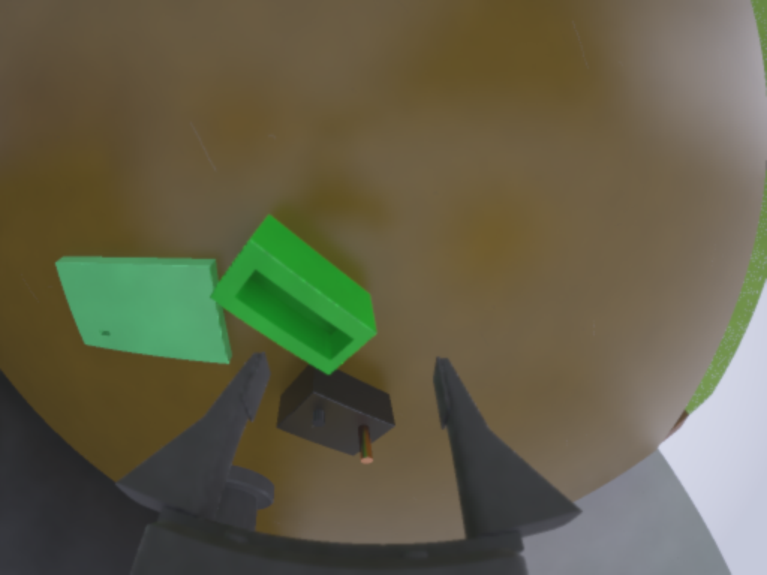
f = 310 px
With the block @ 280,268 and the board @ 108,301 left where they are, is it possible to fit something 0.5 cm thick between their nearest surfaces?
Yep.

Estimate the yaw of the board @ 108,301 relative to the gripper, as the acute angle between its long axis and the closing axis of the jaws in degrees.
Around 6°.

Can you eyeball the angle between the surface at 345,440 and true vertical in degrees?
Around 90°.

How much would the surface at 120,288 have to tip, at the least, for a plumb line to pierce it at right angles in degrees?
Around 0°.

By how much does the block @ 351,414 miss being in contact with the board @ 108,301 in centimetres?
Around 4.7 cm.

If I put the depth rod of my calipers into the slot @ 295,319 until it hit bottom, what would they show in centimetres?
Around 2.2 cm.

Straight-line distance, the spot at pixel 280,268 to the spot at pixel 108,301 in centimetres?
Around 14.0 cm.

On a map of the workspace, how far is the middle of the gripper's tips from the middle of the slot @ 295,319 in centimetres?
Around 2.4 cm.

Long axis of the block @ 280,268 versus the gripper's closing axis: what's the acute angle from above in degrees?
Around 44°.

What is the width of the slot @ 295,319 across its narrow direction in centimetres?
Around 1.8 cm.

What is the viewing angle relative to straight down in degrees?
Around 30°.

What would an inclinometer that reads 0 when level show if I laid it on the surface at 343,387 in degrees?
Around 90°.

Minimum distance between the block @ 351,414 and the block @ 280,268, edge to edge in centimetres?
Around 2.3 cm.

